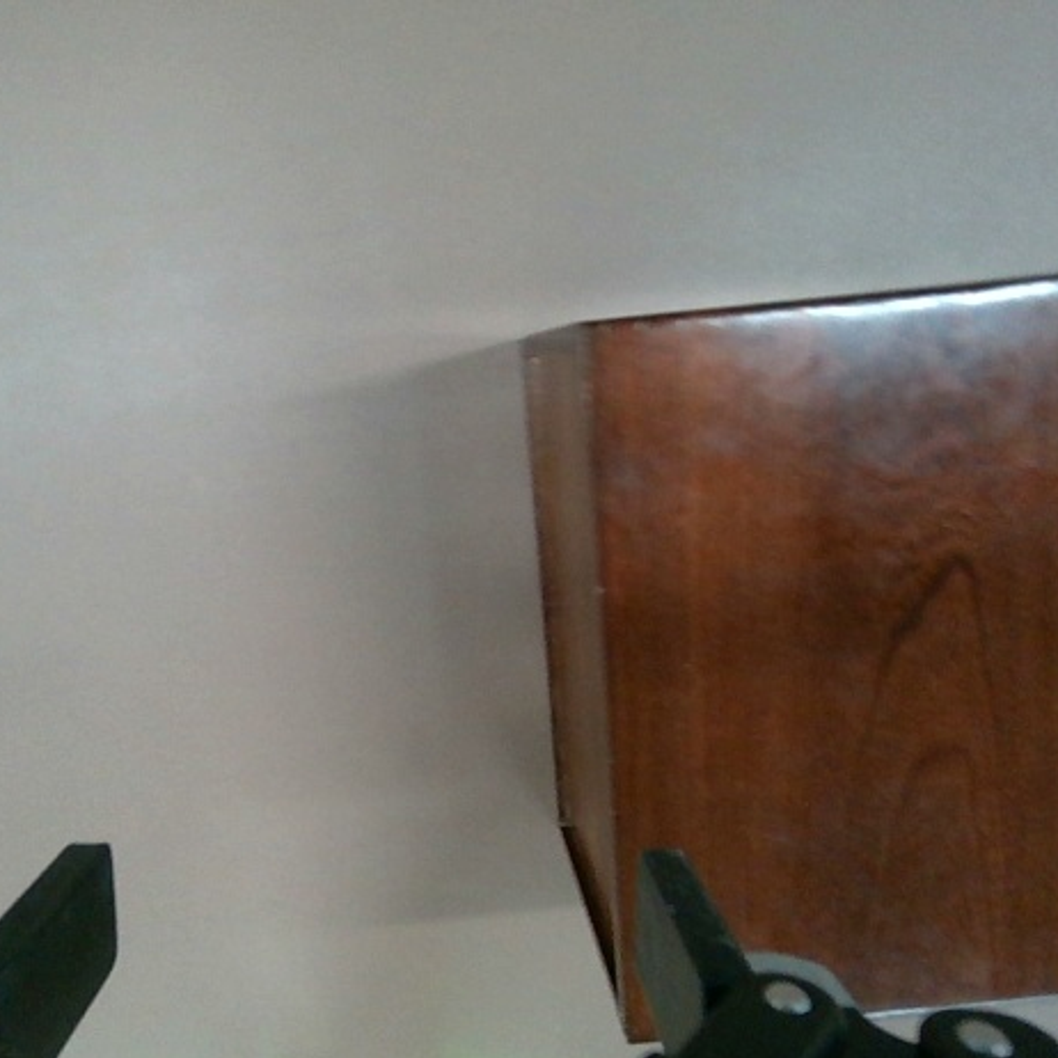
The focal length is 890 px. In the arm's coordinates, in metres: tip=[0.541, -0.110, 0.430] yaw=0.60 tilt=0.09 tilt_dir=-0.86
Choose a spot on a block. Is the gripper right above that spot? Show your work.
Block: at (848, 527)
Spot straight below the gripper: (409, 538)
Error right in the picture ≈ 0.193 m
Error up in the picture ≈ 0.035 m
Picture right, in the arm's axes = (cos(yaw), sin(yaw)) = (cos(0.60), sin(0.60)) = (0.825, 0.565)
Picture up, in the arm's axes = (-sin(yaw), cos(yaw)) = (-0.565, 0.825)
Move = error right × picture right + error up × picture up = 0.193 × (0.825, 0.565) + 0.035 × (-0.565, 0.825) = (0.139, 0.138) m
New position = tip + move = (0.541, -0.110) + (0.139, 0.138) = (0.680, 0.028) m
Length of the move = √(0.139² + 0.138²) = 0.196 m
Lined up (within 0.02 m)? 0.196 ≥ 0.02, so no
